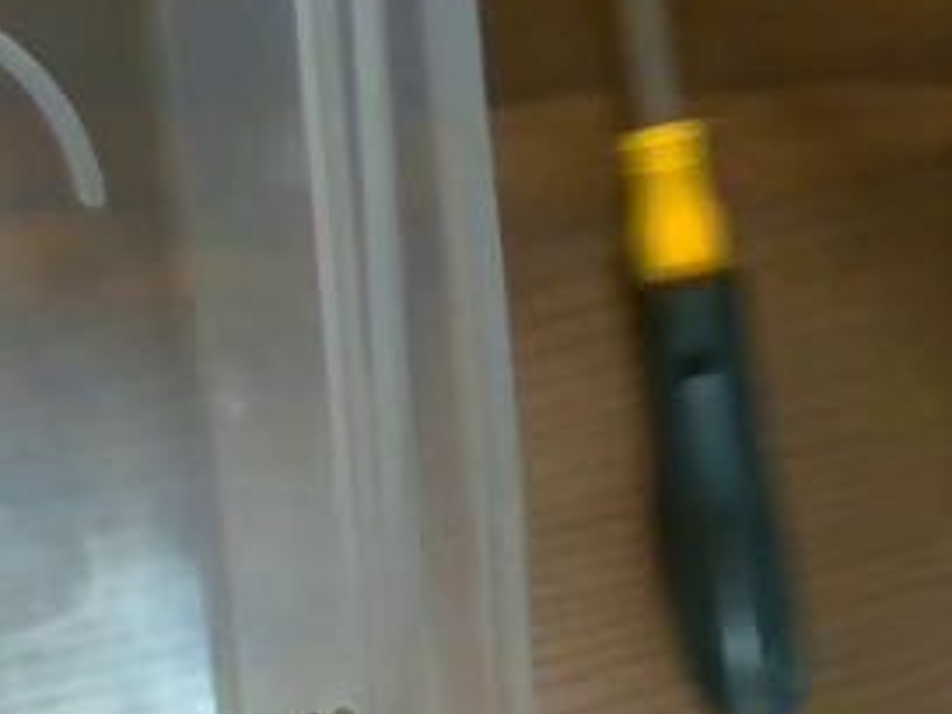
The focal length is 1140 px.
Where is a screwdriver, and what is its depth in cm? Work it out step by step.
Position in the image: (726, 575)
Edge pixels: (637, 292), (734, 275)
Size in pixels = √((734 - 637)² + (292 - 275)²) = 98 px
True size ≈ 1.5 cm
Distance = focal length · true size / size in pixels = 1140 · 1.5 / 98 = 17.4 cm
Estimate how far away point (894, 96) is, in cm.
19.6
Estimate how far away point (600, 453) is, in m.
0.192
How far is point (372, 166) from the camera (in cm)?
15.5
